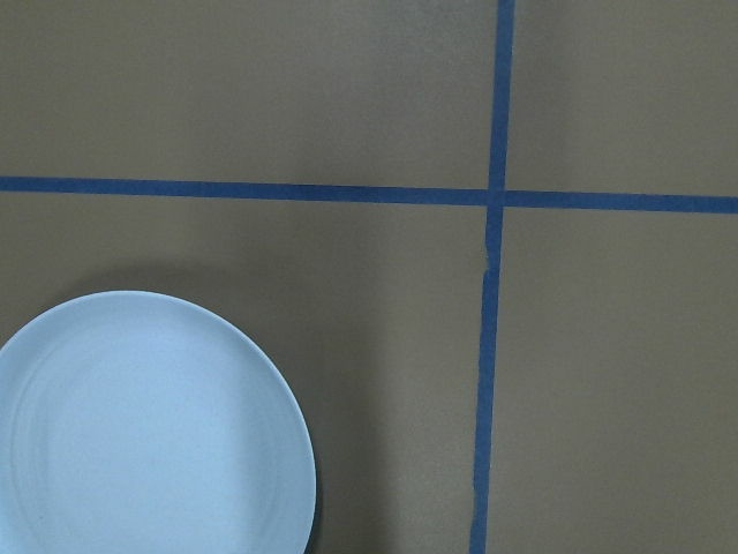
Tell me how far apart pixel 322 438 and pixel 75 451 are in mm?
161

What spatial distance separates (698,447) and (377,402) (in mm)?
195

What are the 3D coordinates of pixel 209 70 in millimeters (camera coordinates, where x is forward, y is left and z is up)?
(340, 103, 130)

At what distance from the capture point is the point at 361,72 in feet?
1.087

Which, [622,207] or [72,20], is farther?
[72,20]

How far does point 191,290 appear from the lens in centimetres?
34.7

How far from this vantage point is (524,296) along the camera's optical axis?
0.327m

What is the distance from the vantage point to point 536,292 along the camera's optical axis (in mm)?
326

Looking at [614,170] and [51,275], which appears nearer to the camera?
[614,170]

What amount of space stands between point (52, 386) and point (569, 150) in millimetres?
356

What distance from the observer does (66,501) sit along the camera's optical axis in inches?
13.56

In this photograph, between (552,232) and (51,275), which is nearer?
(552,232)

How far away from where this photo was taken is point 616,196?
0.320m

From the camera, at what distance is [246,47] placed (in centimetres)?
33.7

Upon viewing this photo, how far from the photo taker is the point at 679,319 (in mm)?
319

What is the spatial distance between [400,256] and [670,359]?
0.174 metres

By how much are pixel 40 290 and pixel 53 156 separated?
0.089 m

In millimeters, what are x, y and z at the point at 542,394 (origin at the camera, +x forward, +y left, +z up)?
(328, -106, -73)

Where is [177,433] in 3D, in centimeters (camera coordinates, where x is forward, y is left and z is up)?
(34.1, 12.4, -10.1)

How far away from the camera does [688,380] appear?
0.320m

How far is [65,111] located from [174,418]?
21.3 centimetres
